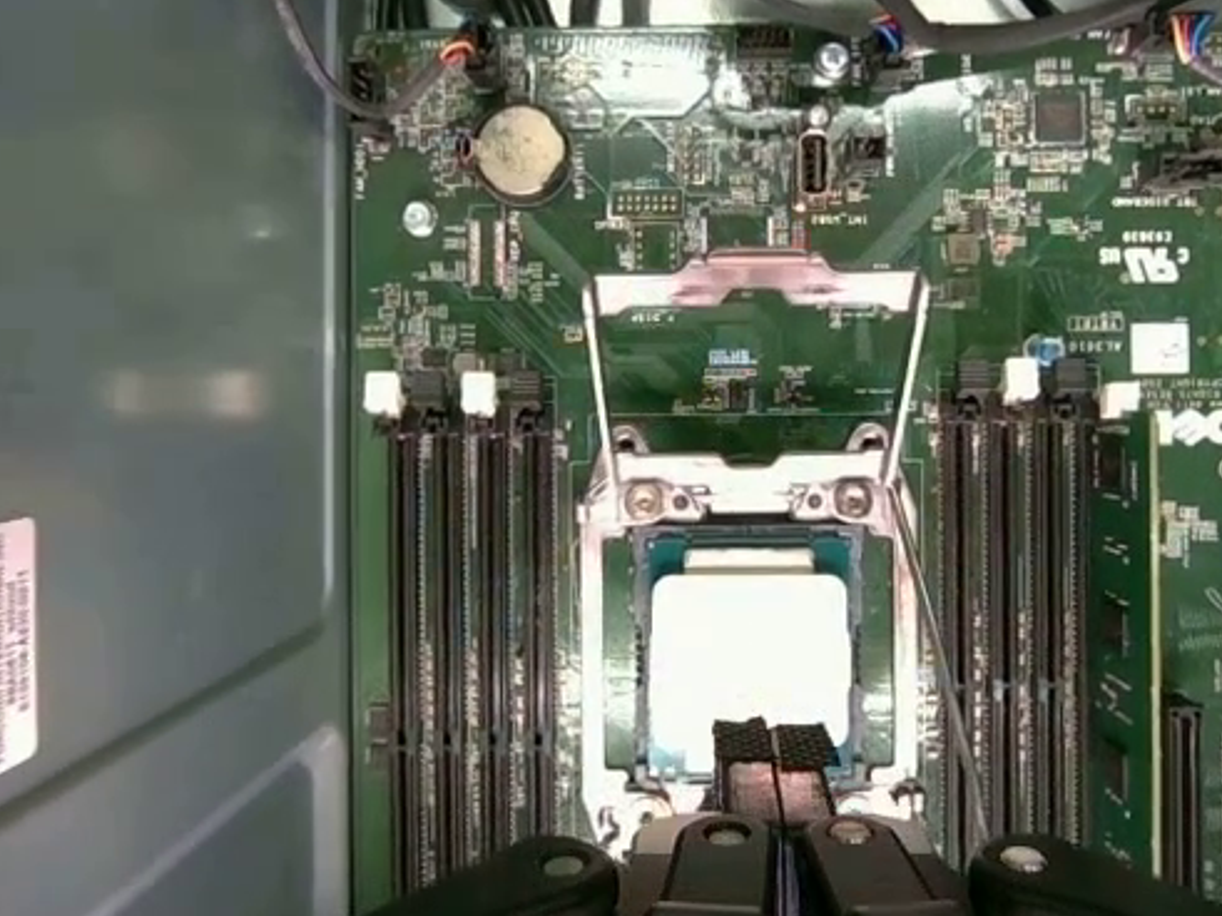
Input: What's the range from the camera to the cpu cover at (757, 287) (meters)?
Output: 0.223 m
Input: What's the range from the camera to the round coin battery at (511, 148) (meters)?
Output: 0.219 m
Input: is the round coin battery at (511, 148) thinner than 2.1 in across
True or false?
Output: true
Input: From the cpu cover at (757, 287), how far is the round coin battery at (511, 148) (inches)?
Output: 2.5 in
